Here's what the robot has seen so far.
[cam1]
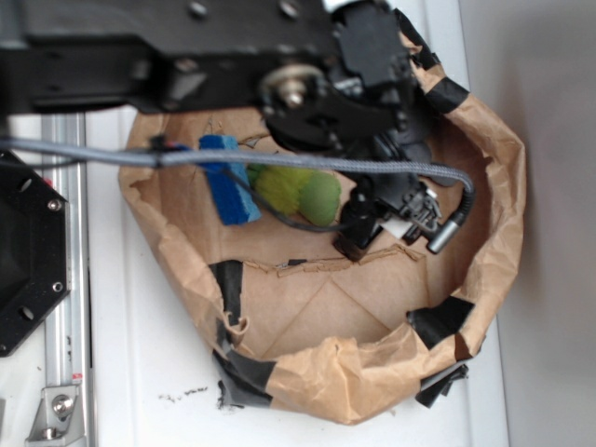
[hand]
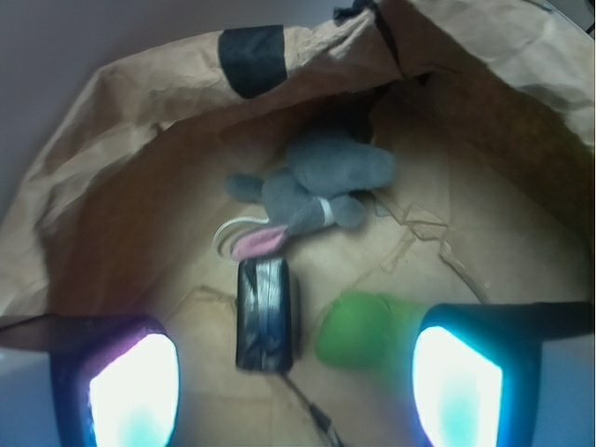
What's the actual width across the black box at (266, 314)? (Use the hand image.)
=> ~23 millimeters
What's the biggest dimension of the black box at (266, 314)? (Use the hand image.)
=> ~47 millimeters
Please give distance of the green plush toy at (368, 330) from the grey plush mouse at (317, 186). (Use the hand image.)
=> ~66 millimeters
